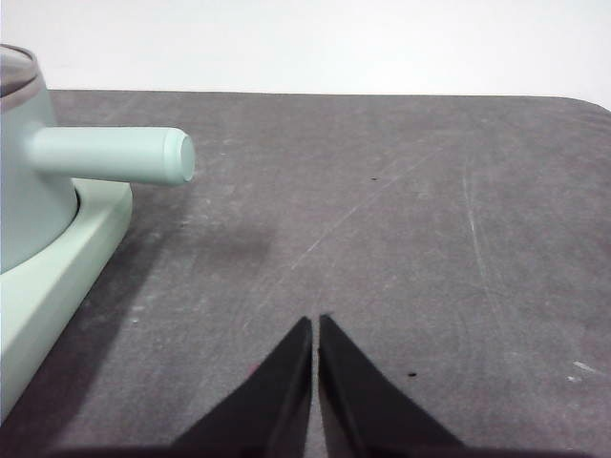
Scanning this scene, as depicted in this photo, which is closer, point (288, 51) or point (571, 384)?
point (571, 384)

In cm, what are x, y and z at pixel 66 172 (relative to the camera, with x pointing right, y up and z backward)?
(-13.3, 3.0, -23.4)

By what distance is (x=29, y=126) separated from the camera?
22.6cm

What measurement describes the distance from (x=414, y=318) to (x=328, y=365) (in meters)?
0.204

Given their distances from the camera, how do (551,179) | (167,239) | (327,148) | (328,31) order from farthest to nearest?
(328,31) → (327,148) → (551,179) → (167,239)

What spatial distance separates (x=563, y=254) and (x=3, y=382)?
377 millimetres

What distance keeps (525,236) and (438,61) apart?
0.398 metres

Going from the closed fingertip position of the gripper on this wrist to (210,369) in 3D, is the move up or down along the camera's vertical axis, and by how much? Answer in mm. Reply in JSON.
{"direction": "down", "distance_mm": 53}

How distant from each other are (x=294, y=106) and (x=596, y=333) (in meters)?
0.486

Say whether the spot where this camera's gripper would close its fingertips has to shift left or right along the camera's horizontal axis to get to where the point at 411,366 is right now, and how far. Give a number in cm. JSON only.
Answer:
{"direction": "right", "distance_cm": 5.7}

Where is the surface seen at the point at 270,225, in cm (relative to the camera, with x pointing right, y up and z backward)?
(-3.7, 0.2, -37.5)

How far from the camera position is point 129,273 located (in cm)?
31.8

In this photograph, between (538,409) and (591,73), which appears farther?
(591,73)

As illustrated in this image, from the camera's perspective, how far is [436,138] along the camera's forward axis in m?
0.543

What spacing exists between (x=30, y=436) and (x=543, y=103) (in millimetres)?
738

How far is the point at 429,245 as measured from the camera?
354mm

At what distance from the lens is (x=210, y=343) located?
265 millimetres

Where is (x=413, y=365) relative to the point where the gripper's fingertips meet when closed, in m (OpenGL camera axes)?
(0.058, -0.052, -0.131)

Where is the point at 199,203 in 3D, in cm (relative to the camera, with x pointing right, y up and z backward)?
(-10.7, 2.2, -40.3)

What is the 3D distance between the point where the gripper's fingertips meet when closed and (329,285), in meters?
0.189

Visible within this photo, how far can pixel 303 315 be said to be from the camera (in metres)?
0.287

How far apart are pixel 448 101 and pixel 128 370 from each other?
23.31 inches

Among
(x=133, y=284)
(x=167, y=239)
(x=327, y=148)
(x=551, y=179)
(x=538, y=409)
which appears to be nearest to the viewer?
(x=538, y=409)

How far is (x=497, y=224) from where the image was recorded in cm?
38.2

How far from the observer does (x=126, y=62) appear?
66.9 cm

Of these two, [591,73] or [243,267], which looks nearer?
[243,267]

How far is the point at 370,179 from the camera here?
450 mm
